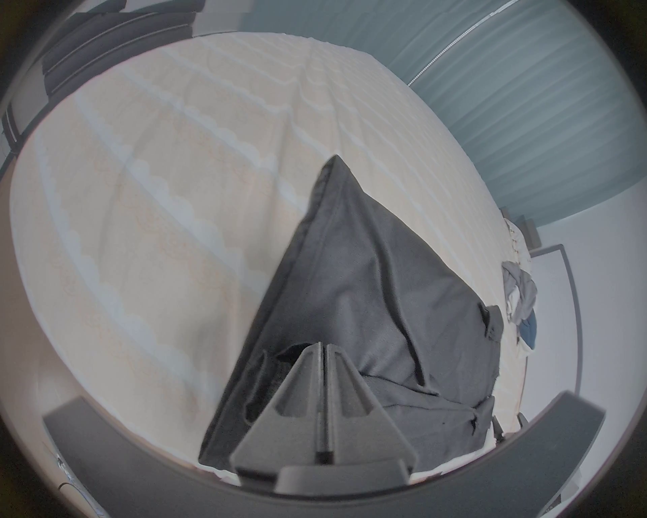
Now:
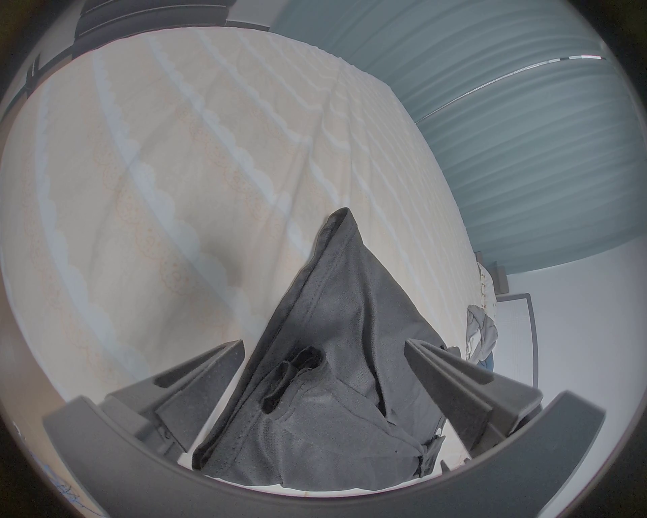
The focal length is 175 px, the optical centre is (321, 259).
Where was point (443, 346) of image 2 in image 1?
[481, 304]
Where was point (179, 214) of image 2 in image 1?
[173, 191]
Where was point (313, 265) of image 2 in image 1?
[312, 216]
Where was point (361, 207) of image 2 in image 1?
[358, 162]
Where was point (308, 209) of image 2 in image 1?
[299, 167]
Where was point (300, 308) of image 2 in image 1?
[304, 260]
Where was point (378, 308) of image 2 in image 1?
[395, 257]
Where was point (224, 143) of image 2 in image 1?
[207, 127]
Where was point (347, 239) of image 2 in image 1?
[342, 184]
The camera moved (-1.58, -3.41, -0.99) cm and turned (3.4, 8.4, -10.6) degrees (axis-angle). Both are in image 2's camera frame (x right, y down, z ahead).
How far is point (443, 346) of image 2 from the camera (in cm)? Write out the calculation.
Same point in image 1: (481, 304)
Lens distortion: too large to triangulate
Depth ≈ 31.1 cm
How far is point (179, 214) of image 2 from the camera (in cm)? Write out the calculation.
Same point in image 1: (173, 191)
Lens distortion: too large to triangulate
Depth ≈ 9.6 cm
